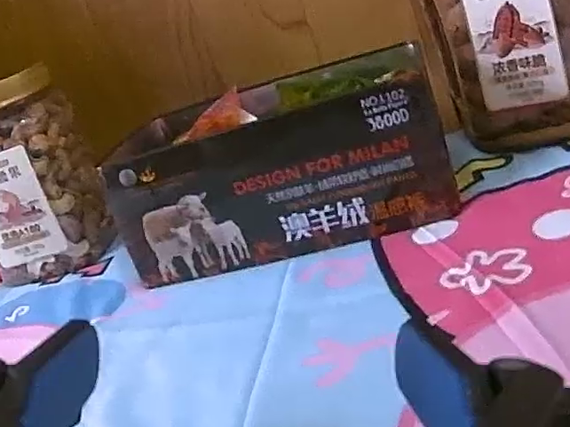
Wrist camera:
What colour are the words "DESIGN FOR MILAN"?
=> The words are red.
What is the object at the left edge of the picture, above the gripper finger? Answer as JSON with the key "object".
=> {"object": "jar of nuts"}
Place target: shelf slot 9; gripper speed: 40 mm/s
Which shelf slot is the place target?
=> The place target is shelf slot 9.
What is the true length of the open black box at 284,183, not its size in pixels? (in cm)
=> 19.7 cm
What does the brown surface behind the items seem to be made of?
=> It seems to be made of wood.
